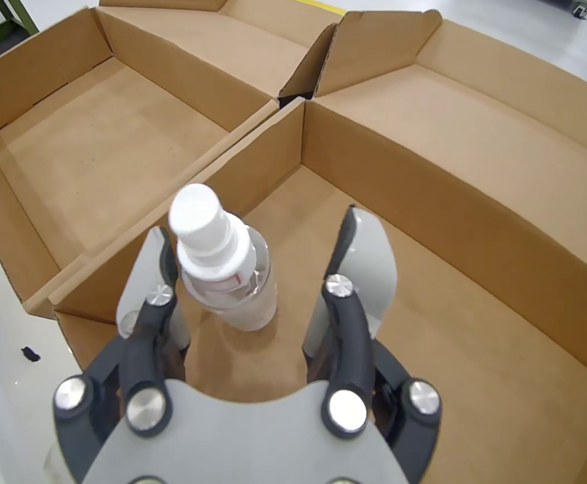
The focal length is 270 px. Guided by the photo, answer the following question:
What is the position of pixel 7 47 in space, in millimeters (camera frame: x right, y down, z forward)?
(-937, -640, 661)

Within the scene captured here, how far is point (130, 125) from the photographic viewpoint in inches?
10.49

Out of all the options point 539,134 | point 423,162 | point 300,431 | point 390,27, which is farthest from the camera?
point 539,134

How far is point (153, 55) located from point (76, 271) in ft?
0.825

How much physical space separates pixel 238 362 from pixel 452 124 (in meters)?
0.234

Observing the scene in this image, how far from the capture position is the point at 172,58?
0.773 feet

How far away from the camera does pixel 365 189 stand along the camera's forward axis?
8.45 inches

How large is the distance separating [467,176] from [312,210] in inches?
4.27

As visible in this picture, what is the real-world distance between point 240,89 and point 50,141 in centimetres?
24.0

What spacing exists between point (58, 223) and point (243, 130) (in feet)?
0.639

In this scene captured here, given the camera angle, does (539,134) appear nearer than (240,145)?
No

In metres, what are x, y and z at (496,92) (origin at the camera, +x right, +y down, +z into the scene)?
(0.210, -0.154, 0.276)

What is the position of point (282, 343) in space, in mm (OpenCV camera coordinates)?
(-8, 68, 185)

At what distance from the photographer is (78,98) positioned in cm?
28.6

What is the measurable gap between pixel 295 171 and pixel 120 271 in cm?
16.1

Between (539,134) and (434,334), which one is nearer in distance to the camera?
(434,334)

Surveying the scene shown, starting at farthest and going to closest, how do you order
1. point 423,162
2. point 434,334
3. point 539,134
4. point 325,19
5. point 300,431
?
point 325,19
point 539,134
point 434,334
point 423,162
point 300,431

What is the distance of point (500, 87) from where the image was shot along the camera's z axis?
10.77 inches

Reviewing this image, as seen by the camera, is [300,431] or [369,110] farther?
[369,110]

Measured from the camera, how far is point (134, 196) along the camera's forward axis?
0.751ft

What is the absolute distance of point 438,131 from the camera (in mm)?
193

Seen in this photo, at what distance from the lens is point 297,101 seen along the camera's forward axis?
0.185 metres

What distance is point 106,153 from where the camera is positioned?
0.250 m
